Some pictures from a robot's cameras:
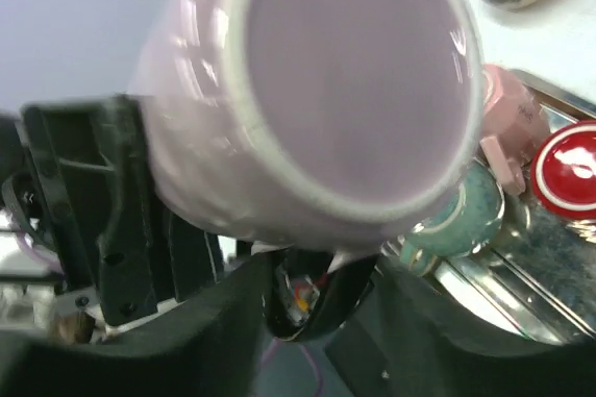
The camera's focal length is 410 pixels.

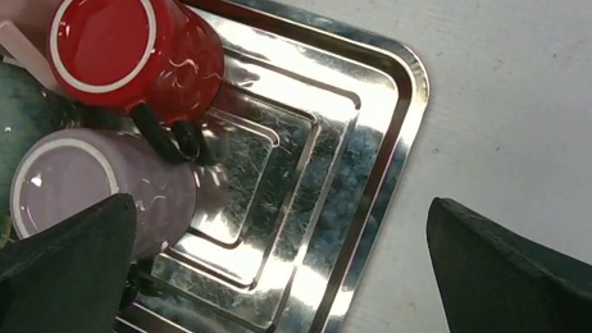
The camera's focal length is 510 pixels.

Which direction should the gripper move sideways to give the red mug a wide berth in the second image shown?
Right.

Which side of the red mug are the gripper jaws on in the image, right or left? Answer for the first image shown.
Left.

